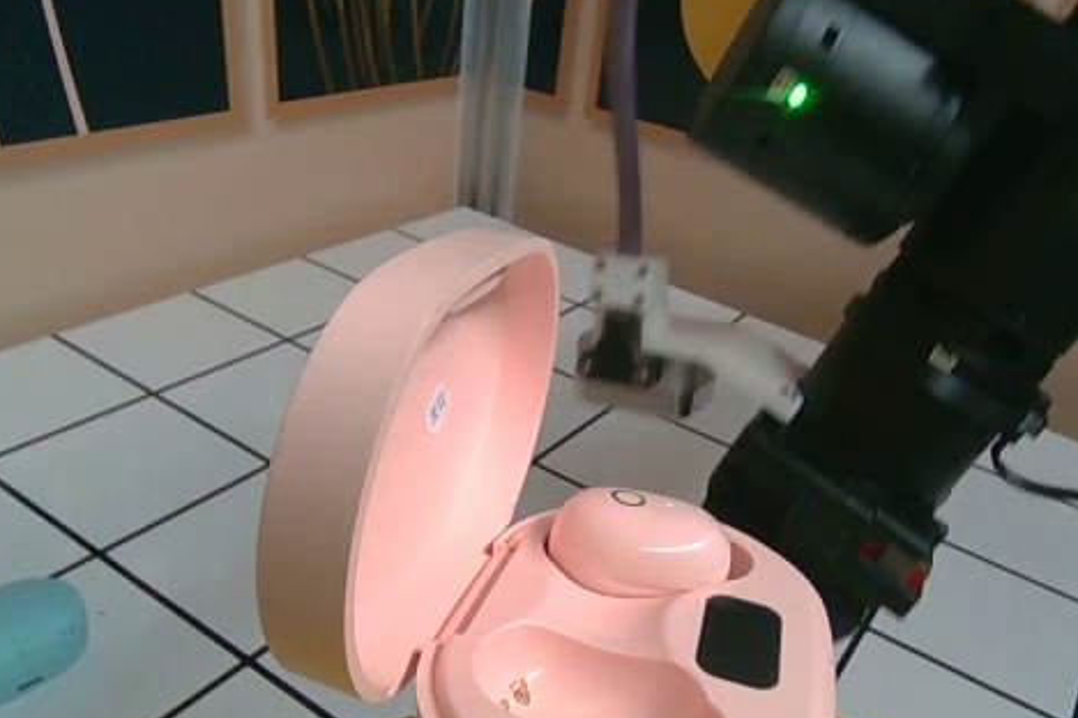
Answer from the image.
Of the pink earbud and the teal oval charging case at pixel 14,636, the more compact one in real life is the pink earbud.
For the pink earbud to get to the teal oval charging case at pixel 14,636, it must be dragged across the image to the left.
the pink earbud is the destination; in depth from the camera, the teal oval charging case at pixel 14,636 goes closer
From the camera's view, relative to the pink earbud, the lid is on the left.
